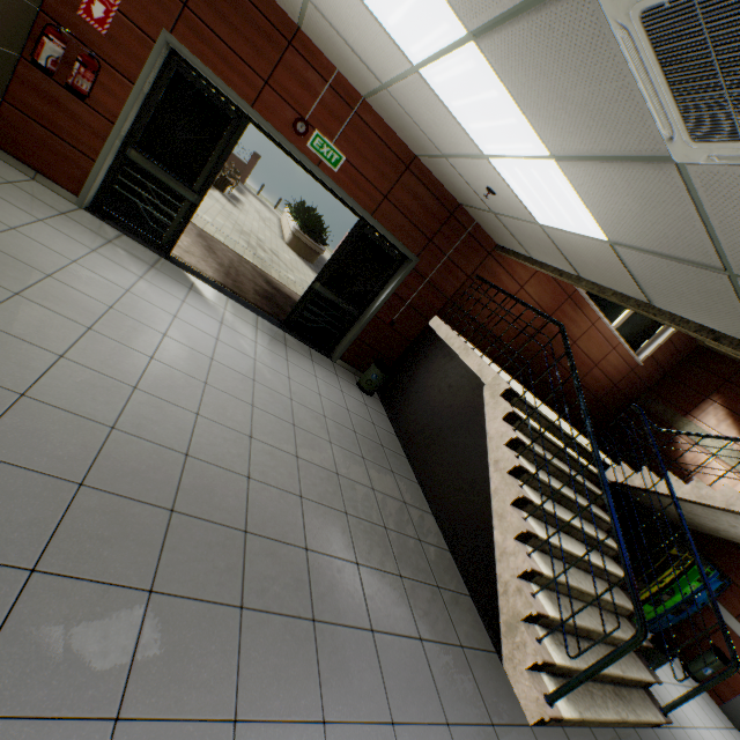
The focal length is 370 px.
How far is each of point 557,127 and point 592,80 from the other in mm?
543

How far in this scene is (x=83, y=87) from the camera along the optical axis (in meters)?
4.01

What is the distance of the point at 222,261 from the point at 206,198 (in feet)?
28.1

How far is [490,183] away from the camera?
13.4 ft

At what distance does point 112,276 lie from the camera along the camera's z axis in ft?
12.8

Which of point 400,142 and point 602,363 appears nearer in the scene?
point 400,142

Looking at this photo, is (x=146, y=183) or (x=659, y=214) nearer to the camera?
(x=659, y=214)

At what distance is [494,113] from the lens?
9.25 ft

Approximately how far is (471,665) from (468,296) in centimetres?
526

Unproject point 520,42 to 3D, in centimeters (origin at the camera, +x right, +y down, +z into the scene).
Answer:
(82, -178, 201)

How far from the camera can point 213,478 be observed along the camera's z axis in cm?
269

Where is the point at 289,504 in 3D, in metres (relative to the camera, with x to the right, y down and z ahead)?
(-0.65, 1.09, 3.00)

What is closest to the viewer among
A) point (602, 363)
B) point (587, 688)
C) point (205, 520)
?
point (205, 520)

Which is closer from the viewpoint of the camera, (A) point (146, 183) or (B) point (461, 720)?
(B) point (461, 720)

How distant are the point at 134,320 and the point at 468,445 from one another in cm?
401

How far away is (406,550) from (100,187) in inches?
227

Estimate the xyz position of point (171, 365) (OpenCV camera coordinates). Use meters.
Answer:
(-1.82, -0.04, 3.39)

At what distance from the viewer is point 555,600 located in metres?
3.65

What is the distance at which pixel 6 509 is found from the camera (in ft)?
5.64

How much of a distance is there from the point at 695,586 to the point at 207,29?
10291 millimetres

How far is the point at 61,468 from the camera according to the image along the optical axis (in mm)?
2029

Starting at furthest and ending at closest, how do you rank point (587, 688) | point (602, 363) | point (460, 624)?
1. point (602, 363)
2. point (587, 688)
3. point (460, 624)

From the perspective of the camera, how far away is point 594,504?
538 centimetres
